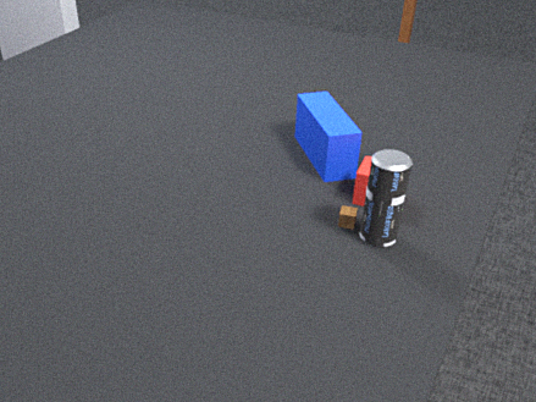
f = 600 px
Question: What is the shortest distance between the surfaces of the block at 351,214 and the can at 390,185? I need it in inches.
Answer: 0.5 inches

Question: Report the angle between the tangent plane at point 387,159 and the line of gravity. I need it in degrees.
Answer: 88 deg

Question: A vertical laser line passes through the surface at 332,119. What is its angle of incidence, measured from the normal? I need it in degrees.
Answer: 0 deg

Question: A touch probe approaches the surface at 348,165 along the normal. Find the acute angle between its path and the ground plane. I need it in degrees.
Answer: 0 deg

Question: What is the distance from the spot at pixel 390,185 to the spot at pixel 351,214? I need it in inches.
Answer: 4.1 inches

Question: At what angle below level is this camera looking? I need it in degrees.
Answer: 34 deg

